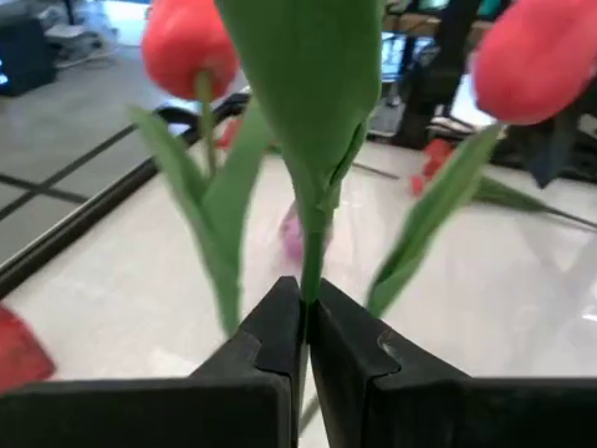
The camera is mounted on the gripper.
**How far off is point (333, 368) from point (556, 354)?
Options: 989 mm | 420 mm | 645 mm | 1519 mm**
420 mm

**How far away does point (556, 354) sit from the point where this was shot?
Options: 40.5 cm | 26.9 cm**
40.5 cm

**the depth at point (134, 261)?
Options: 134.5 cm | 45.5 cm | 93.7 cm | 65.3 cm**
45.5 cm

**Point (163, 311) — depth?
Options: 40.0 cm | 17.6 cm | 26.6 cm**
40.0 cm

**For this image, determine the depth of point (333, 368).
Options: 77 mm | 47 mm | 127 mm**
77 mm

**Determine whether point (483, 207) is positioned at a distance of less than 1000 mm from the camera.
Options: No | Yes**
Yes

